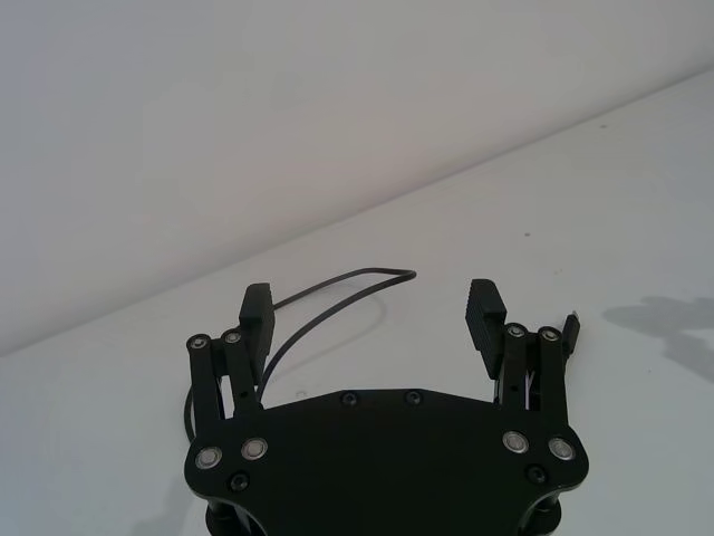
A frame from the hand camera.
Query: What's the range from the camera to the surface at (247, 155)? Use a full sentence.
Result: From where the picture was taken, the surface at (247, 155) is about 44.0 centimetres away.
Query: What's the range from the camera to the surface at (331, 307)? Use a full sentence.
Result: From where the picture was taken, the surface at (331, 307) is about 36.3 centimetres away.
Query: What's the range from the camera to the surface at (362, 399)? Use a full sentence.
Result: From where the picture was taken, the surface at (362, 399) is about 11.3 centimetres away.
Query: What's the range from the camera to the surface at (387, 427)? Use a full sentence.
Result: From where the picture was taken, the surface at (387, 427) is about 10.6 centimetres away.
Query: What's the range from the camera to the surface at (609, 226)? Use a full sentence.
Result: From where the picture was taken, the surface at (609, 226) is about 40.4 centimetres away.
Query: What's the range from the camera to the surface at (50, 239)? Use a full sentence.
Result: From where the picture was taken, the surface at (50, 239) is about 40.7 centimetres away.
